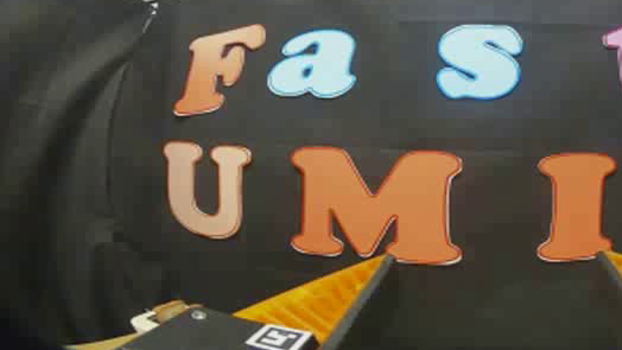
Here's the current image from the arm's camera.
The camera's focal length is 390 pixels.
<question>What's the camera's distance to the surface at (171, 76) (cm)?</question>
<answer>113.9 cm</answer>
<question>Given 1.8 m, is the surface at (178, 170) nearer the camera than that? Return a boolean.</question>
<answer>true</answer>
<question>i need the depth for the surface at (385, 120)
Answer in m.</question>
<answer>0.867 m</answer>
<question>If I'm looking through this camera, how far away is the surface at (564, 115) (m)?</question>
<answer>0.713 m</answer>
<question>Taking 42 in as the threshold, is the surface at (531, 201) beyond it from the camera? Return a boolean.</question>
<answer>false</answer>
